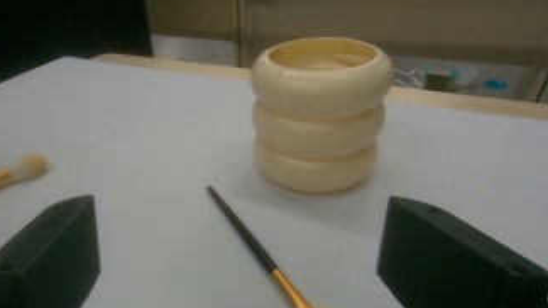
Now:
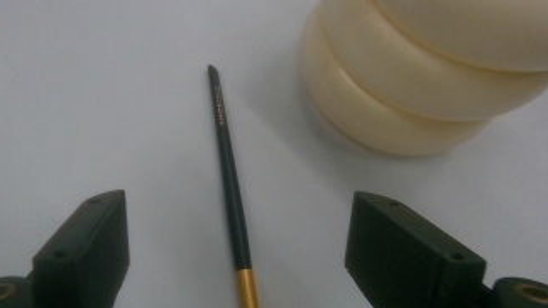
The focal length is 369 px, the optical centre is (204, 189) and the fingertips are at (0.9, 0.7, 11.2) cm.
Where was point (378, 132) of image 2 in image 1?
[320, 178]
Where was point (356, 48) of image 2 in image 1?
[281, 137]
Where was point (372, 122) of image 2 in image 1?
[314, 173]
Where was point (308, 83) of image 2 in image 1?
[267, 174]
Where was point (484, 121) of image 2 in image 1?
[374, 142]
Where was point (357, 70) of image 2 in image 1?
[290, 149]
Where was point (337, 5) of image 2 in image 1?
[262, 125]
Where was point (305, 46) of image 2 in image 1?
[257, 157]
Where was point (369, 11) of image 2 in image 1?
[277, 118]
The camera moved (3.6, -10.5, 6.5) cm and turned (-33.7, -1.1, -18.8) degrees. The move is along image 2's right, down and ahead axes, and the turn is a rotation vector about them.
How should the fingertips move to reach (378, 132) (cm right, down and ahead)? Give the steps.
In image 1: (320, 178)
Lens distortion: small
Without the rotation = (320, 178) rotated by (33.7, 1.1, 18.8) degrees = (387, -16)
Shift in y = -16 - 132 = -148 px
Pixels from centre = -16 - 189 = -205 px
Depth = (focal length * move down - pixels from centre * move ahead) / shift = (369 * (-10.5) - (-205) * 6.5) / (-148) = (-3874.5 - (-1332.5)) / (-148) = -2542 / (-148) = 17.2 cm
Right of the camera = (x - centre x) * depth / focal length = (378 - 204) * 17.2 / 369 = 8.1 cm
Down from the camera = (y - centre y) * depth / focal length = (132 - 189) * 17.2 / 369 = -2.7 cm
Offset = (right, down, depth) - fingertips = (8.1, -2.7, 17.2) - (0.9, 0.7, 11.2) = (7.2, -3.4, 6.0) cm
Would the fingertips close on that exact spot? no
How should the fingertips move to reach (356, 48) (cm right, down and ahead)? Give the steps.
In image 1: (281, 137)
Lens distortion: small
Without the rotation = (281, 137) rotated by (33.7, 1.1, 18.8) degrees = (372, -92)
Shift in y = -92 - 48 = -140 px
Pixels from centre = -92 - 189 = -281 px
Depth = (focal length * move down - pixels from centre * move ahead) / shift = (369 * (-10.5) - (-281) * 6.5) / (-140) = (-3874.5 - (-1826.5)) / (-140) = -2048 / (-140) = 14.6 cm
Right of the camera = (x - centre x) * depth / focal length = (356 - 204) * 14.6 / 369 = 6.0 cm
Down from the camera = (y - centre y) * depth / focal length = (48 - 189) * 14.6 / 369 = -5.6 cm
Offset = (right, down, depth) - fingertips = (6.0, -5.6, 14.6) - (0.9, 0.7, 11.2) = (5.1, -6.3, 3.4) cm
Would the fingertips close on that exact spot? no
